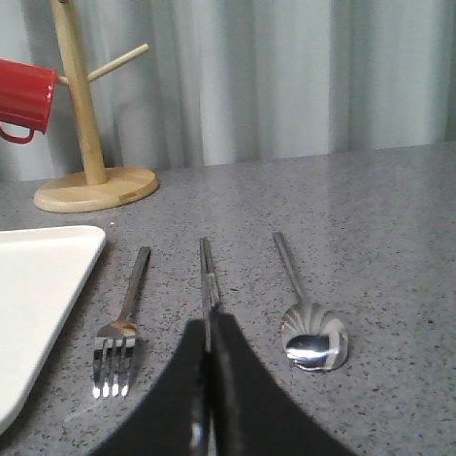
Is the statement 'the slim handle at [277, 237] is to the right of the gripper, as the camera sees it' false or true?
true
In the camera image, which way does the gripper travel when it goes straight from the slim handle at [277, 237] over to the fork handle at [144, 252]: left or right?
left
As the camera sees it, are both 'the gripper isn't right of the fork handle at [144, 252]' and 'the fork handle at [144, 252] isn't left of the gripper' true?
no
